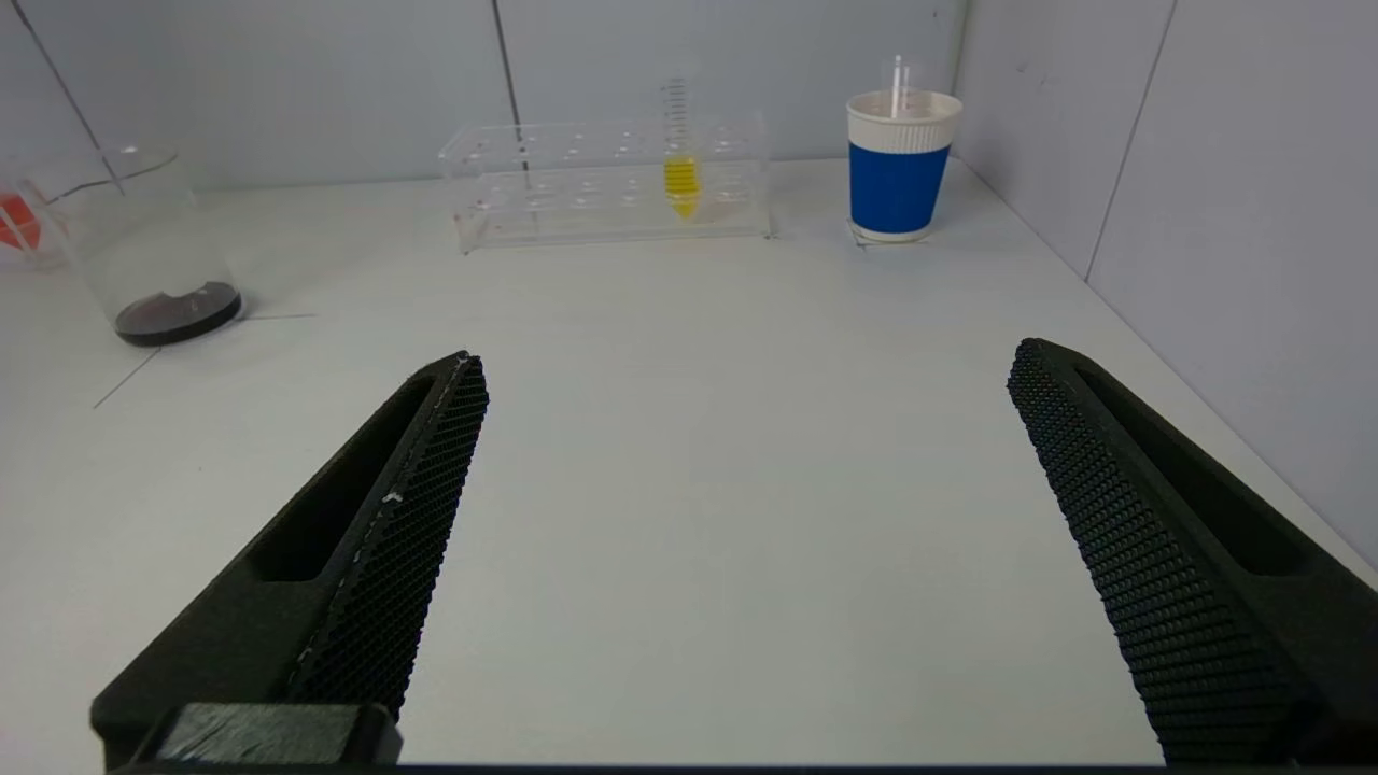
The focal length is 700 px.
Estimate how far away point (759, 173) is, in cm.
54.4
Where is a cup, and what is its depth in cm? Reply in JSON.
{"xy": [901, 127], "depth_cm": 45.3}
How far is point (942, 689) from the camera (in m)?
0.235
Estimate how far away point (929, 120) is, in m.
0.451
